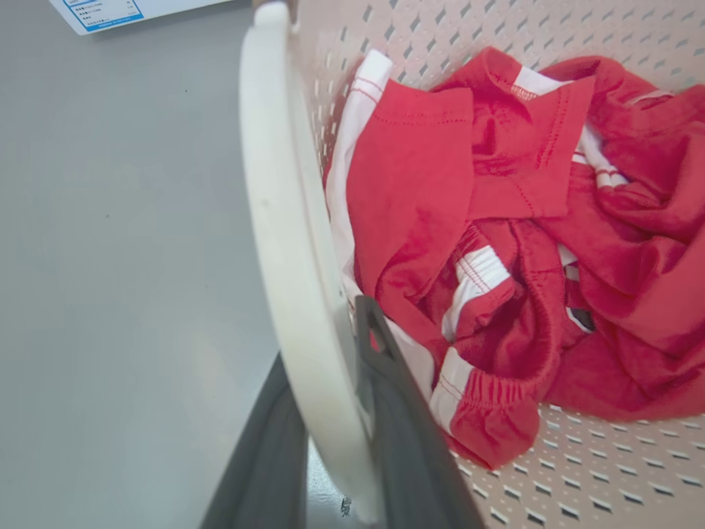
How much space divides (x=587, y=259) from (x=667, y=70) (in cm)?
12.4

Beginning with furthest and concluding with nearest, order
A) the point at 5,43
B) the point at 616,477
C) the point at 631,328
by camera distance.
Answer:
the point at 5,43, the point at 631,328, the point at 616,477

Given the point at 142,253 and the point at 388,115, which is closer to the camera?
the point at 388,115

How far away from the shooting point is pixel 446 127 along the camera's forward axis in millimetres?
170

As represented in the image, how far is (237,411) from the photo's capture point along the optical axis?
0.198 m

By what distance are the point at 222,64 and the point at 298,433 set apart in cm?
22.4

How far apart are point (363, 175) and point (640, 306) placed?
0.142 meters

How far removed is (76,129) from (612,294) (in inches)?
11.98

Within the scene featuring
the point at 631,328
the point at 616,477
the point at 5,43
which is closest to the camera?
the point at 616,477

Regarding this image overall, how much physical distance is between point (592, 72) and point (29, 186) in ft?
1.044

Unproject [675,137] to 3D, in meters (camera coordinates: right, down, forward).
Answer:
(0.161, -0.063, 0.180)

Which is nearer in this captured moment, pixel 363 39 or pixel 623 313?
pixel 363 39

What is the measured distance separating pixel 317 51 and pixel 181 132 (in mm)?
124

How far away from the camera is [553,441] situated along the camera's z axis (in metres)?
0.166

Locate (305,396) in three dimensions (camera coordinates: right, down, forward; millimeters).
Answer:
(-9, 25, 67)

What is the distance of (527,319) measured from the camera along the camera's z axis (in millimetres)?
179

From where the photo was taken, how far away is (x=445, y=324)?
18.7cm

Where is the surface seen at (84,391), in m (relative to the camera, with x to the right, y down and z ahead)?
(-0.147, 0.070, 0.189)

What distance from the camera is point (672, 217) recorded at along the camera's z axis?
17.3cm

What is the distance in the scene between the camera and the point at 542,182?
0.182 m

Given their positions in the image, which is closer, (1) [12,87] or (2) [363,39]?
(2) [363,39]

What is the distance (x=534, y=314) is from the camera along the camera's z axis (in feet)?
0.588

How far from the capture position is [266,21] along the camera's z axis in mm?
78
